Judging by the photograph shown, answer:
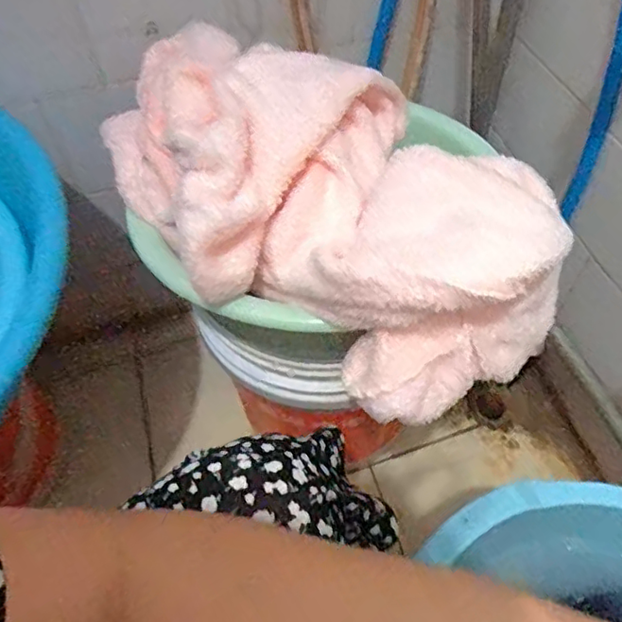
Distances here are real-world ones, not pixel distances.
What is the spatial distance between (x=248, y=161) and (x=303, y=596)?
28.0 centimetres

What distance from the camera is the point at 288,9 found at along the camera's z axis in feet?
2.202

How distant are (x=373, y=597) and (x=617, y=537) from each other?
0.355 m

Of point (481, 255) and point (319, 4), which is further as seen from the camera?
point (319, 4)

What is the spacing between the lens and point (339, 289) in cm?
38.2

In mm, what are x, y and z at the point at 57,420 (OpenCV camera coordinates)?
(-360, 153, 895)

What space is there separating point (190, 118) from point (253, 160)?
0.203ft

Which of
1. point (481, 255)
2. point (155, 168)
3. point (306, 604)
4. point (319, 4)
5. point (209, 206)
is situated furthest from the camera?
point (319, 4)

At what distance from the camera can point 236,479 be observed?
0.374 m

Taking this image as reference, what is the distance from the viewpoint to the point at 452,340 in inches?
16.00

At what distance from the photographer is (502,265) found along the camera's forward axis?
1.150 feet

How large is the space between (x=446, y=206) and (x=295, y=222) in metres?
0.126

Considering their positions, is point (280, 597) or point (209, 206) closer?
point (280, 597)

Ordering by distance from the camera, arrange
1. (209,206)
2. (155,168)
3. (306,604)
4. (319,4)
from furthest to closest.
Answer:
(319,4), (155,168), (209,206), (306,604)

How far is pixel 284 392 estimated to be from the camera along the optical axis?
0.619m

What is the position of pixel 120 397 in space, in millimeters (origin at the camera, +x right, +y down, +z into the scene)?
(-298, 134, 977)

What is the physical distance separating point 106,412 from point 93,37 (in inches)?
22.30

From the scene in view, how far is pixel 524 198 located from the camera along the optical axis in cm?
38.1

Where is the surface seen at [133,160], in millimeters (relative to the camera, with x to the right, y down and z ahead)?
(-154, -133, 524)

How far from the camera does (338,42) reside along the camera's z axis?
748 millimetres

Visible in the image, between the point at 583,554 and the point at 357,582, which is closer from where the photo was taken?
the point at 357,582

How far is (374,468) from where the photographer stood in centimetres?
87.9

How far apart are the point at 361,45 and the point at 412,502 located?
64.9 centimetres
